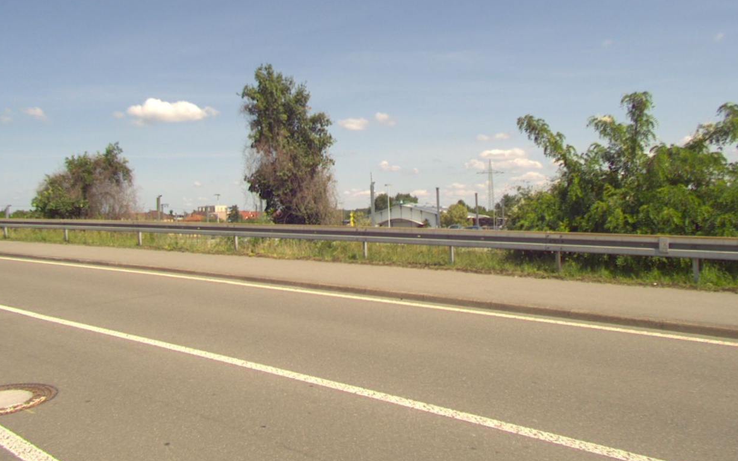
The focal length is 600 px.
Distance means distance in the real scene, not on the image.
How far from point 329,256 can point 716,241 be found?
7175 mm

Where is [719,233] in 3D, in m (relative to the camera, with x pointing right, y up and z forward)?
(5.21, -0.03, 9.34)

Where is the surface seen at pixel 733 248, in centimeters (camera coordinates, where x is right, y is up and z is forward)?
(509, -24, 880)

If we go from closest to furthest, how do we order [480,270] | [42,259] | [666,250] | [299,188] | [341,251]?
[666,250]
[480,270]
[341,251]
[42,259]
[299,188]

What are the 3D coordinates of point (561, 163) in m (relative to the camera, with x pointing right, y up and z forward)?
(3.63, 1.25, 11.55)

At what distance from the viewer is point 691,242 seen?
9085 millimetres

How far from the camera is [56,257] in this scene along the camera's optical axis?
14969mm

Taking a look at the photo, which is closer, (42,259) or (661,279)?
(661,279)

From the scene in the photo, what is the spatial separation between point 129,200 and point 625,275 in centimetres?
2125

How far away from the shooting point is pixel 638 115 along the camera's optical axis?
1015 centimetres

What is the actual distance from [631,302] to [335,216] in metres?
10.8

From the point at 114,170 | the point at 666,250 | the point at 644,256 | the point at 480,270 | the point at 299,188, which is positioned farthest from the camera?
the point at 114,170

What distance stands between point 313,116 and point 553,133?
27.1 feet

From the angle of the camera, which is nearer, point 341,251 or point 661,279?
point 661,279

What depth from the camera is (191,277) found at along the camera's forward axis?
11253mm

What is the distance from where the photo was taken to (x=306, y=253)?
14024mm

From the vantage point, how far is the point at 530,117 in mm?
10925

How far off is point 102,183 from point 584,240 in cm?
2093

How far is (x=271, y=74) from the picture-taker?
17292mm

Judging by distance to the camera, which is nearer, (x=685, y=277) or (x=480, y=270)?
(x=685, y=277)

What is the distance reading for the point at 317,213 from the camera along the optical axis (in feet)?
57.6

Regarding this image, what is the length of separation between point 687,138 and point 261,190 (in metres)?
10.8

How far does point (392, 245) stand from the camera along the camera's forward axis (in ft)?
42.8
